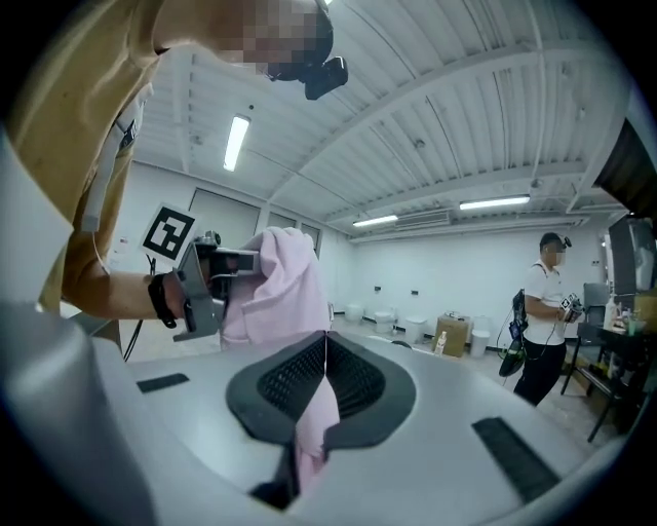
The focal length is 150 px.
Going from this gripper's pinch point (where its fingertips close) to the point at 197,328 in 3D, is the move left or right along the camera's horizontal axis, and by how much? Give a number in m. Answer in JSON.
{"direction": "left", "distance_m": 0.138}

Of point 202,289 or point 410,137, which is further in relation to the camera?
point 410,137

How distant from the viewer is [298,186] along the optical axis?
307.4cm

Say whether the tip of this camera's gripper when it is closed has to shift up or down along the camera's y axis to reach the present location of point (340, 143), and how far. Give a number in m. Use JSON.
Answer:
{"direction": "up", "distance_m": 1.443}

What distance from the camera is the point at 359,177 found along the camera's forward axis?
8.212 feet

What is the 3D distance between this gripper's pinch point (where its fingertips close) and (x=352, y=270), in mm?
5408

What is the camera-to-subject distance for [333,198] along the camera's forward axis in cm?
341.1

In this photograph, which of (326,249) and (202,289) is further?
(326,249)

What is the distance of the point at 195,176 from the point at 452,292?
245.28 inches

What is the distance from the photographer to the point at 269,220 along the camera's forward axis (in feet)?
12.62

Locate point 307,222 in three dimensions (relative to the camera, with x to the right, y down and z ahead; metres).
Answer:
(-0.574, -1.049, 4.445)

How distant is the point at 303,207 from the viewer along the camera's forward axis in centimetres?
401.3

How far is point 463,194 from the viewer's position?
7.153ft

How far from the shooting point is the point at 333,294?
4.88 m

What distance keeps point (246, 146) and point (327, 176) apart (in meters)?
1.46

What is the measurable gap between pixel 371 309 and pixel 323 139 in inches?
175.53

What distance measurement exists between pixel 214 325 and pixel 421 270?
14.161ft

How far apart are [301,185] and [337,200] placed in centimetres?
91.0

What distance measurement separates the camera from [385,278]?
439.4 centimetres

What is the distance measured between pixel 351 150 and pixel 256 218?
276.3cm

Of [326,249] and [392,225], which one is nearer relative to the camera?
[392,225]

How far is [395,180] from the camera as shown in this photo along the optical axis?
94.02 inches

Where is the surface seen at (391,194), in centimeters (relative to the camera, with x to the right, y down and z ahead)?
(128.2, -126.4, 282.6)

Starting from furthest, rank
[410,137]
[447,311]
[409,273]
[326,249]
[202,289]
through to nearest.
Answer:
1. [326,249]
2. [409,273]
3. [447,311]
4. [410,137]
5. [202,289]

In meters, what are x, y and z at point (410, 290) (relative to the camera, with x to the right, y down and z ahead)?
(2.195, 0.847, 3.770)

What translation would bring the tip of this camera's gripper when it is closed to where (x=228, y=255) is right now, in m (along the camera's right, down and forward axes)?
(-0.105, -0.056, 0.052)

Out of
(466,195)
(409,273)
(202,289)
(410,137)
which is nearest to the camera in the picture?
(202,289)
